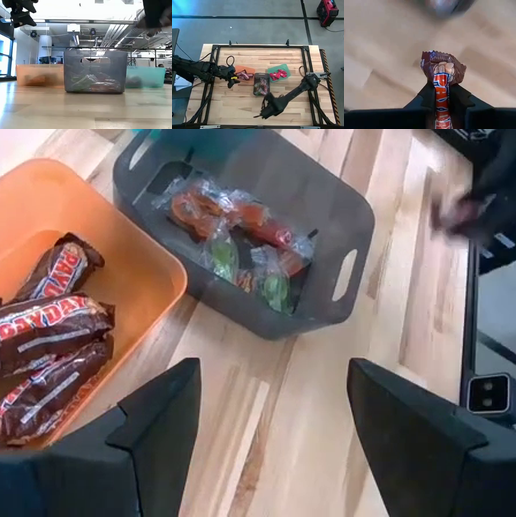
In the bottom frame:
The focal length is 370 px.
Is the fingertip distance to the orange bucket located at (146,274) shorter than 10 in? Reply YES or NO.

YES

